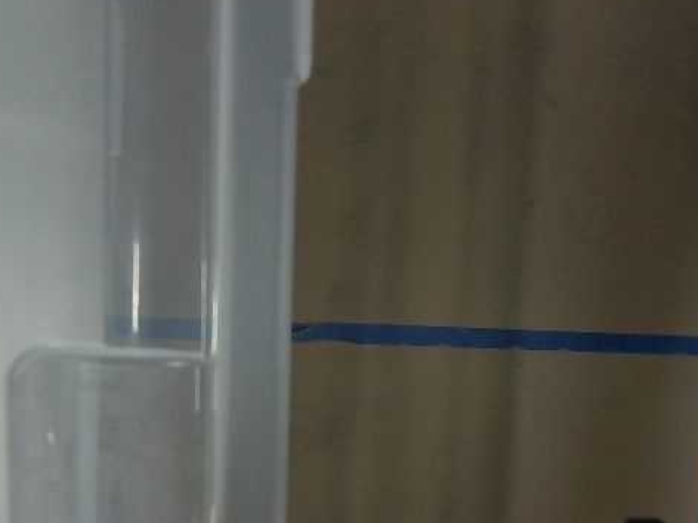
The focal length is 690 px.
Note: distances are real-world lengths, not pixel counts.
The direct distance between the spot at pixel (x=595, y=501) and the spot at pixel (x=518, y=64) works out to 21.8 centimetres.
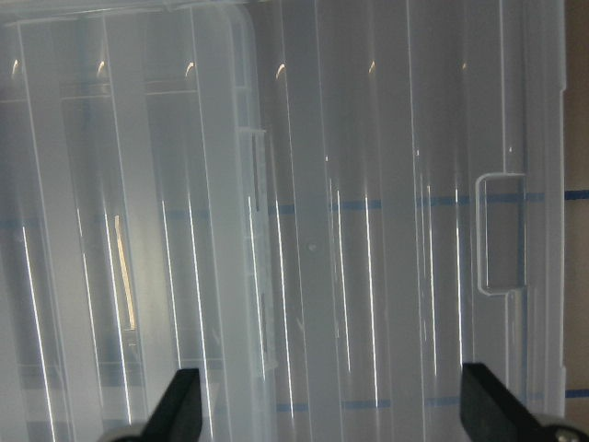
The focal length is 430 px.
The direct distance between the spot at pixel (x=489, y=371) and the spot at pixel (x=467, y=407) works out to 1.6 centimetres.
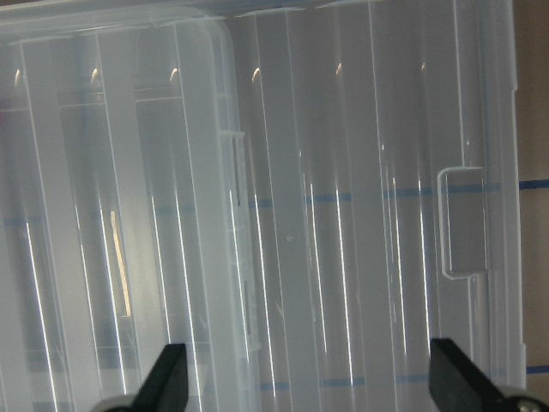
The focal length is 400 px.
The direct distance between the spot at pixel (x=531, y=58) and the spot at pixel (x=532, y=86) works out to 3.2 centimetres.
